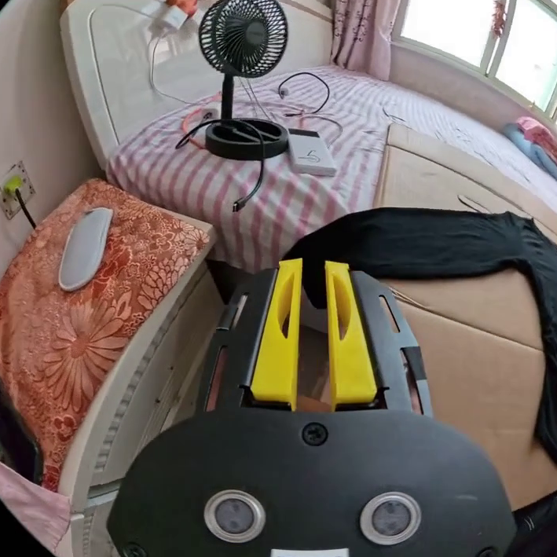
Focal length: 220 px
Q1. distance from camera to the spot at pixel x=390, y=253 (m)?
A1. 0.315 metres.

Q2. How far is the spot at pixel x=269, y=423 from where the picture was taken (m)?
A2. 0.053 metres.

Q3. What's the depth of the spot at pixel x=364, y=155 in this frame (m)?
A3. 0.527 metres.

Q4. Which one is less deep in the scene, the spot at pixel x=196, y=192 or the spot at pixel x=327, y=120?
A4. The spot at pixel x=196, y=192.

